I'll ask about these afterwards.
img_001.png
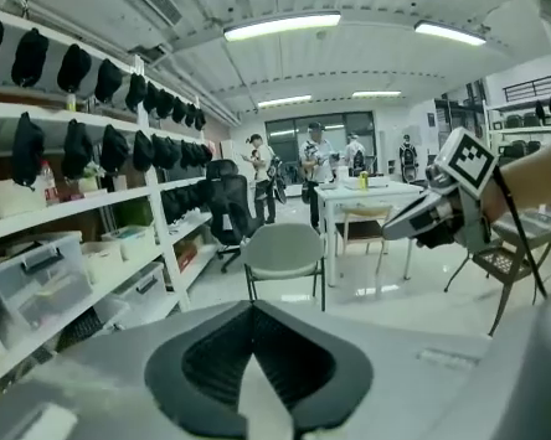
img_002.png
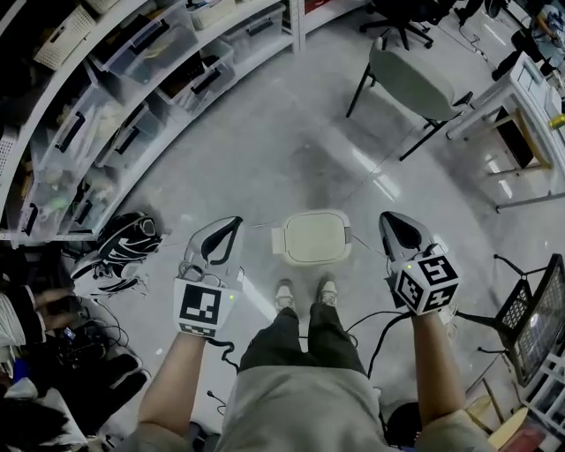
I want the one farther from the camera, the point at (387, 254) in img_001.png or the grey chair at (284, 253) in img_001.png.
the point at (387, 254) in img_001.png
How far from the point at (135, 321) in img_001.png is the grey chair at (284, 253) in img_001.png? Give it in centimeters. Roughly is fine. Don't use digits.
one hundred one centimetres
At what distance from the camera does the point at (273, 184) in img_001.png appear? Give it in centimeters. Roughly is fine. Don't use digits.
three hundred one centimetres
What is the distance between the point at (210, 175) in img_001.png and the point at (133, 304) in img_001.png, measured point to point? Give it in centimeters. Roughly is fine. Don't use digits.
one hundred twenty-two centimetres
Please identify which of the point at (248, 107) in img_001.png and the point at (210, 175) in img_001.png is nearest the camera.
the point at (210, 175) in img_001.png
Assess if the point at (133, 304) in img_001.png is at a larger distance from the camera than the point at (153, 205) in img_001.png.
no
